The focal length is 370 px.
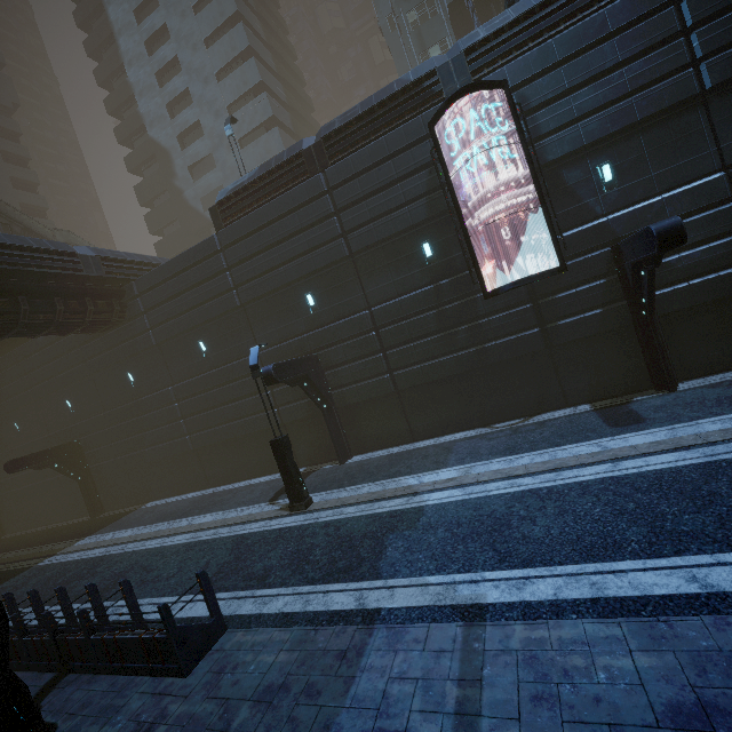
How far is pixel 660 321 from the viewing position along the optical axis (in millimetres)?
12039

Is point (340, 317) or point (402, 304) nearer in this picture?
point (402, 304)

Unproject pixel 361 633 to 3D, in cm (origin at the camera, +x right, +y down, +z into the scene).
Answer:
(-6, 425, 582)

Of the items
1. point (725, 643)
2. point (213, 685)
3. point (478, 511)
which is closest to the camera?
point (725, 643)

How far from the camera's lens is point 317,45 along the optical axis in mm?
60969

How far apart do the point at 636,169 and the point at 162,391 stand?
2268 centimetres

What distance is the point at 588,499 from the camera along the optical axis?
7.34 meters

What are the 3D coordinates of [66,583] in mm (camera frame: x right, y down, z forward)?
(-10311, 7511, 12617)

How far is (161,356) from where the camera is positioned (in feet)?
65.2

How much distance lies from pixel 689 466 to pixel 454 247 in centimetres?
976

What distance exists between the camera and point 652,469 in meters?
7.62

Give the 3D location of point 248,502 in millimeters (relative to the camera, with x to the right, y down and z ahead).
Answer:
(-4780, 5572, 14922)

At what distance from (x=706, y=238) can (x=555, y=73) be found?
23.2 ft

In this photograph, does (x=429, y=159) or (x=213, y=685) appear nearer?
(x=213, y=685)

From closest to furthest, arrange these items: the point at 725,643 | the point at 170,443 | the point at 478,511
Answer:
the point at 725,643 < the point at 478,511 < the point at 170,443

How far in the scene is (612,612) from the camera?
4723 millimetres

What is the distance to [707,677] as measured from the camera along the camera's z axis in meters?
3.67

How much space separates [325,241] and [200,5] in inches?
1314

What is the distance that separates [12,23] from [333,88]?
5869 centimetres

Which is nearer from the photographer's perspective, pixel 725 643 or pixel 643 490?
pixel 725 643

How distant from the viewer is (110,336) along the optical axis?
20.7 meters

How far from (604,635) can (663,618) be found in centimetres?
73

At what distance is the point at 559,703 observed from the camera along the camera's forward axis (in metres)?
3.88
